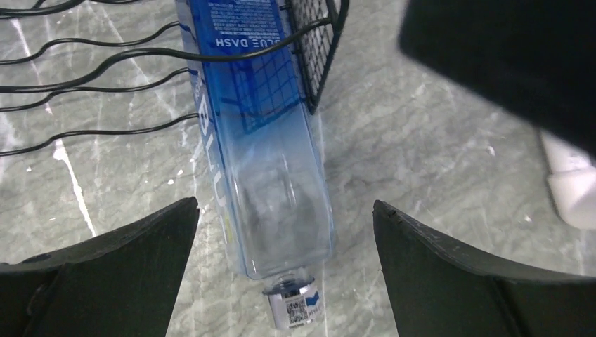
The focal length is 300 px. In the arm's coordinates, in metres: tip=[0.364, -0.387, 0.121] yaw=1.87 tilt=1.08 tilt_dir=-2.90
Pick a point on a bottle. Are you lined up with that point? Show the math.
Bottle: pixel (263, 161)
Spot straight below the gripper: (282, 208)
Gap right in the image ≈ -0.011 m
Gap up in the image ≈ 0.026 m
Image right, in the arm's axes = (cos(yaw), sin(yaw)) = (cos(1.87), sin(1.87)) = (-0.295, 0.956)
Image up, in the arm's axes = (-sin(yaw), cos(yaw)) = (-0.956, -0.295)
Move = gap right × image right + gap up × image up = -0.011 × (-0.295, 0.956) + 0.026 × (-0.956, -0.295) = (-0.022, -0.018) m
Target = tip + move = (0.364, -0.387) + (-0.022, -0.018) = (0.342, -0.405) m
Length of the move = √((-0.022)² + (-0.018)²) = 0.028 m
Lined up (within 0.02 m)? 0.028 ≥ 0.02, so no
